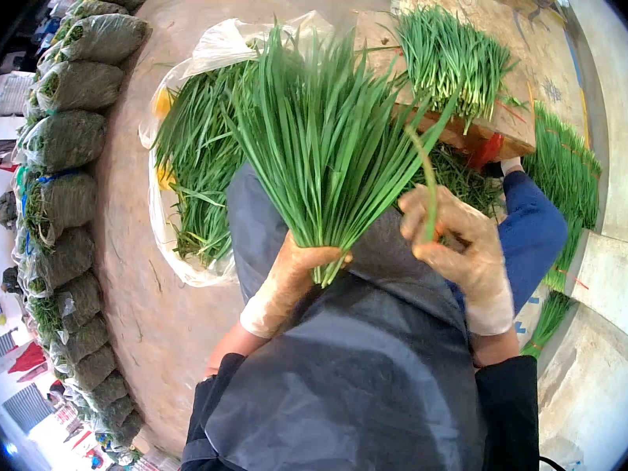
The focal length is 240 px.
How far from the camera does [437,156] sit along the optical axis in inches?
24.10

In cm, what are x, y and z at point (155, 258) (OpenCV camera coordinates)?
(-82.4, 11.7, 104.9)

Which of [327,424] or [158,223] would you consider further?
[158,223]

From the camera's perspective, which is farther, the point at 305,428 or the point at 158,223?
the point at 158,223

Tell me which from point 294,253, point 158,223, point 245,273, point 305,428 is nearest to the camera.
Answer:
point 305,428

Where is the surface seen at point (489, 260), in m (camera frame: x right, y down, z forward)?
(0.148, 0.020, 0.163)

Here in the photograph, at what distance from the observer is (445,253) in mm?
167

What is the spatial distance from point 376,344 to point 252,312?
0.186 m

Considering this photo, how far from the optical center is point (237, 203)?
0.421 m

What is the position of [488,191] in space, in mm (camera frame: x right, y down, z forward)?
(621, -161, 683)

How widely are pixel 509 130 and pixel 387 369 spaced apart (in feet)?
1.846

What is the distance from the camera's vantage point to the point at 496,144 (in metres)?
0.428

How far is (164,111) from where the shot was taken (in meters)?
0.447

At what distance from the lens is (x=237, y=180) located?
41.4 centimetres

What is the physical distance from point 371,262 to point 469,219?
237 millimetres

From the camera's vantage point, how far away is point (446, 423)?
149 millimetres

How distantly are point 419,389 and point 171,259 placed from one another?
56.5cm

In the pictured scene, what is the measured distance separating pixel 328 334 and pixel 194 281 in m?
0.359

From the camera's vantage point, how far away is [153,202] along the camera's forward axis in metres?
0.488

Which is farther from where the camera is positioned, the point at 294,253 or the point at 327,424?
the point at 294,253

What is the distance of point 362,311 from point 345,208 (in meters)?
0.158

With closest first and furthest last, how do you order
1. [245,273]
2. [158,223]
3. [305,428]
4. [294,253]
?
1. [305,428]
2. [294,253]
3. [245,273]
4. [158,223]

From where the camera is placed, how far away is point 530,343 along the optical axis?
654 mm
